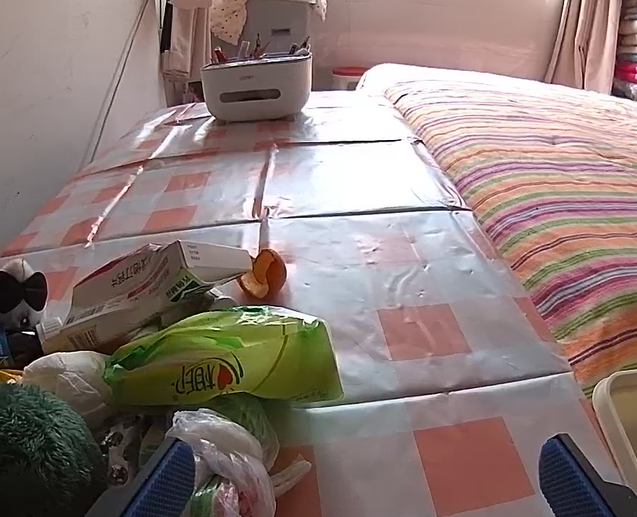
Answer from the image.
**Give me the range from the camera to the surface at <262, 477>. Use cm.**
It's 15.5 centimetres away.

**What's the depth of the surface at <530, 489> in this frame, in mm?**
Roughly 187 millimetres from the viewpoint.

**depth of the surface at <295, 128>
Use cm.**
Roughly 74.8 centimetres from the viewpoint.

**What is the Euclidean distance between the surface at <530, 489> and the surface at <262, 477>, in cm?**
About 14.3 centimetres apart.

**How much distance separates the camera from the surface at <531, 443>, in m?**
Roughly 0.212 metres from the viewpoint.

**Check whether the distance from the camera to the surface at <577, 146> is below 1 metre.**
yes

